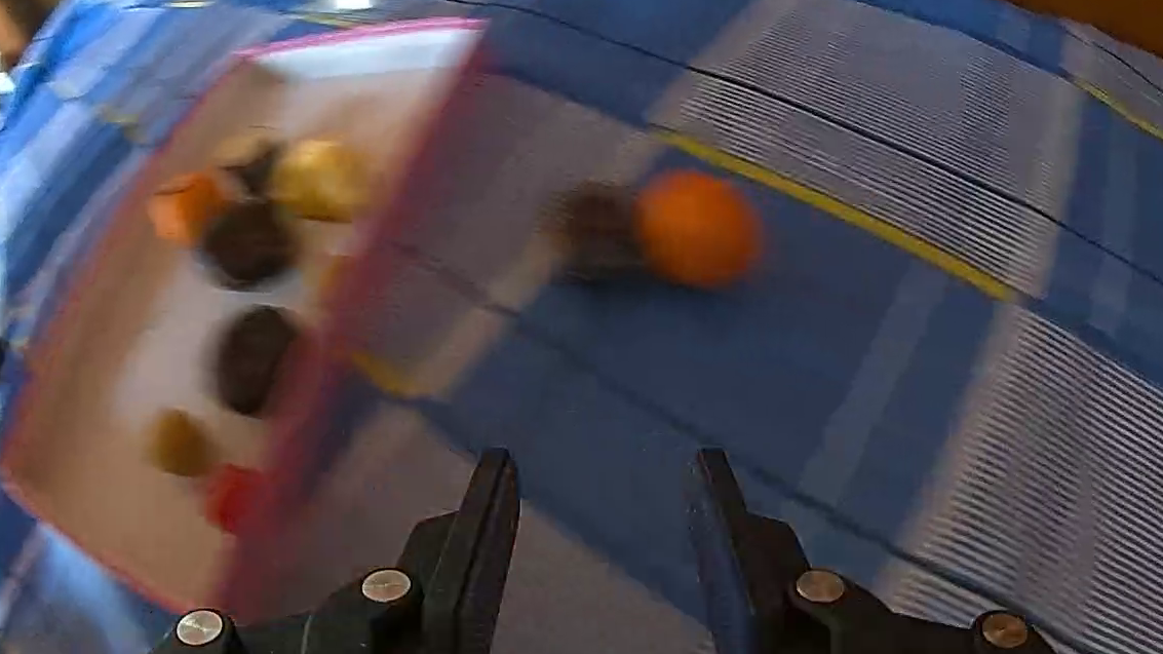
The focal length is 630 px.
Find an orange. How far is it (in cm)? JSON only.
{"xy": [697, 222], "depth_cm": 21.3}
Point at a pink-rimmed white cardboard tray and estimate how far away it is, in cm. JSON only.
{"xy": [127, 347], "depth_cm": 26.2}
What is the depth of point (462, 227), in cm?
26.8
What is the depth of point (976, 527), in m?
0.169
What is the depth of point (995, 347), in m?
0.200
